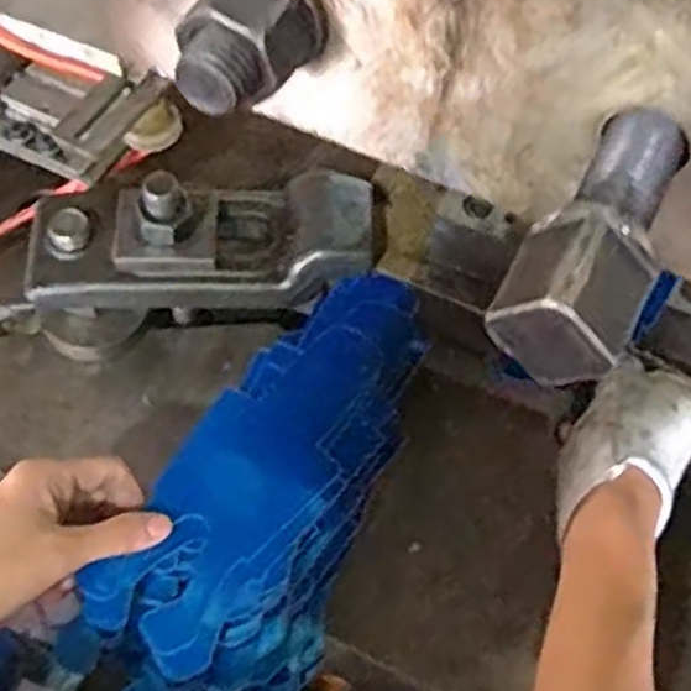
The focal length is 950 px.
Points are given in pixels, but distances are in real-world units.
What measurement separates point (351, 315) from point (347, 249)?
0.127 ft

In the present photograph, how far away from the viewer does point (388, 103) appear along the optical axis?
1.052 ft

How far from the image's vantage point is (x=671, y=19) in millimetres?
247

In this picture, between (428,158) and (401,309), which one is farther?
(401,309)

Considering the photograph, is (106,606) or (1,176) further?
(1,176)

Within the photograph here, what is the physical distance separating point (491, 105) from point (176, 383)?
34.9cm

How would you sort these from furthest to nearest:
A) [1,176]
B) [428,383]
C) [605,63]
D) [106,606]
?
[1,176]
[428,383]
[106,606]
[605,63]

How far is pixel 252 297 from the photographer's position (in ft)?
1.798

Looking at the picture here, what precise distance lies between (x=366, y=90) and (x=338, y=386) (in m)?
0.211

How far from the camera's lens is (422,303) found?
54.3cm

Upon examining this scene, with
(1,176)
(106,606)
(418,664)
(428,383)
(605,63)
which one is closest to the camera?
(605,63)

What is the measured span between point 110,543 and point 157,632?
0.153ft

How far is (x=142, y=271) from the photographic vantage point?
540 mm

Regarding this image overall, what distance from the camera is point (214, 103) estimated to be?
0.962 ft

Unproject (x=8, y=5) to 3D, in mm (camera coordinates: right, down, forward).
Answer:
(-168, -169, 478)

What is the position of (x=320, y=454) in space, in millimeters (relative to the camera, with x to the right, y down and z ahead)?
(-13, 55, 482)

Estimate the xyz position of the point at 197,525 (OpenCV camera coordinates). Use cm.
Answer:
(-7.2, 8.8, 46.1)

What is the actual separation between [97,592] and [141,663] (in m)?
0.039

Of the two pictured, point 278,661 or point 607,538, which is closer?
point 607,538

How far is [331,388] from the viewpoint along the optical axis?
501 millimetres

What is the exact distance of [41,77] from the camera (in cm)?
57.5

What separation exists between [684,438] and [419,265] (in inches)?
7.64

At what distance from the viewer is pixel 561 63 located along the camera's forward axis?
10.81 inches
